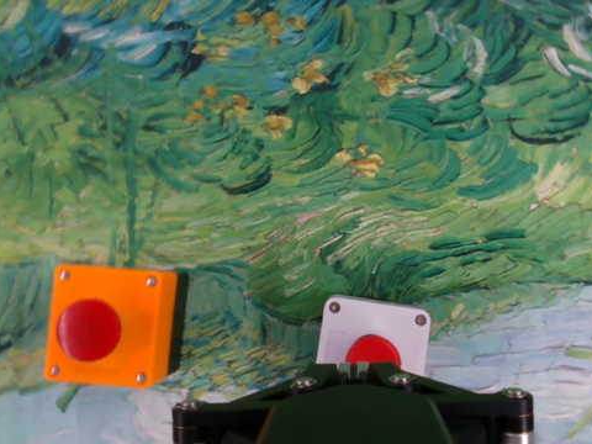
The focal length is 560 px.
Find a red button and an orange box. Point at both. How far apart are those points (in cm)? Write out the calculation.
Red button: pixel (371, 337), depth ≈ 34.5 cm
Orange box: pixel (110, 326), depth ≈ 35.4 cm
Offset in the image plane ≈ 16.5 cm
Depth offset = 35.4 - 34.5 = 0.9 cm
Total distance = √(offset in the image plane² + depth offset²) = √(16.5² + 0.9²) = 16.5 cm
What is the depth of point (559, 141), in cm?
44.6
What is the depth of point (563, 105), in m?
0.447
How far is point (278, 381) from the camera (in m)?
0.434
